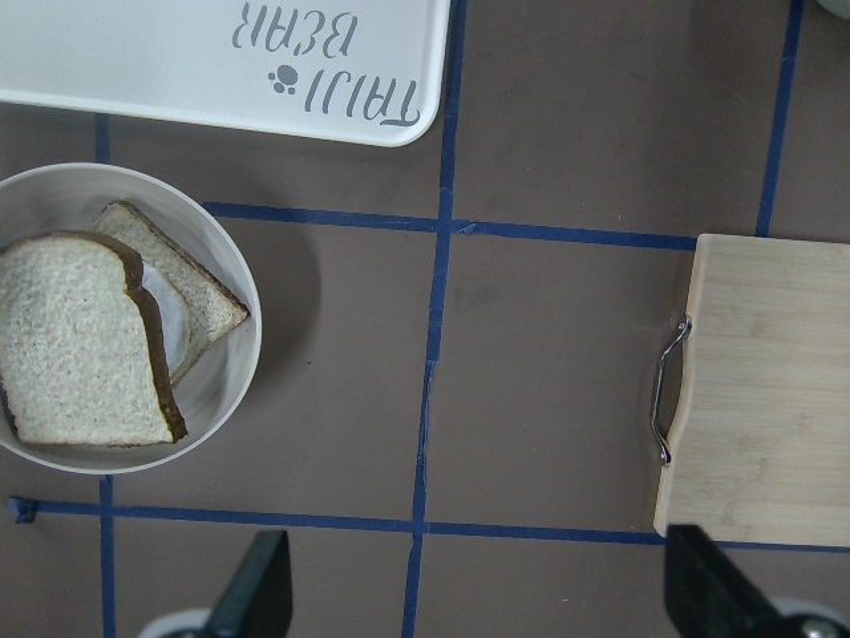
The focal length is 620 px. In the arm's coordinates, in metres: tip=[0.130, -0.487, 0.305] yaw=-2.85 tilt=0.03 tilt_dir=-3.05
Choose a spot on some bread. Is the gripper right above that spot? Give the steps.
Bread: at (84, 371)
Spot straight below the gripper: (431, 348)
Error right in the picture ≈ -0.209 m
Error up in the picture ≈ 0.007 m, ignoring height (the point only appears below the landing spot because of the viewpoint)
Picture right, in the arm's axes = (cos(yaw), sin(yaw)) = (cos(-2.85), sin(-2.85)) = (-0.958, -0.287)
Picture up, in the arm's axes = (-sin(yaw), cos(yaw)) = (0.287, -0.958)
Move = error right * picture right + error up * picture up = -0.209 * (-0.958, -0.287) + 0.007 * (0.287, -0.958) = (0.202, 0.053) m
New position = tip + move = (0.130, -0.487) + (0.202, 0.053) = (0.332, -0.434) m
Length of the move = sqrt(0.202^2 + 0.053^2) = 0.209 m
Lined up (within 0.02 m)? 0.209 >= 0.02, so no
